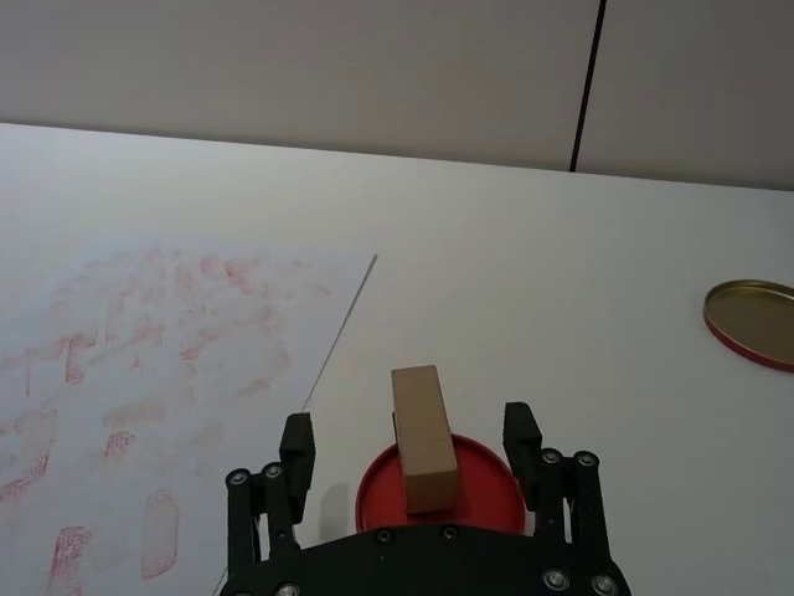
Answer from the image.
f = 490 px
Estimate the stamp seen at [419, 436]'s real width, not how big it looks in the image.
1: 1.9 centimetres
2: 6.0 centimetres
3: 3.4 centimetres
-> 1
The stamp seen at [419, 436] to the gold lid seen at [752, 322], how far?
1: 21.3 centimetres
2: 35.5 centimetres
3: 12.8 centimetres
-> 1
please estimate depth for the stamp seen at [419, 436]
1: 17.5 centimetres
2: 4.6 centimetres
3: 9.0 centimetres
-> 1
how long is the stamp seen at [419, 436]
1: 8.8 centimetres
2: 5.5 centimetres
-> 2
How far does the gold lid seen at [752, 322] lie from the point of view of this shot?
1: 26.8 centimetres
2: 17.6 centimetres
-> 1
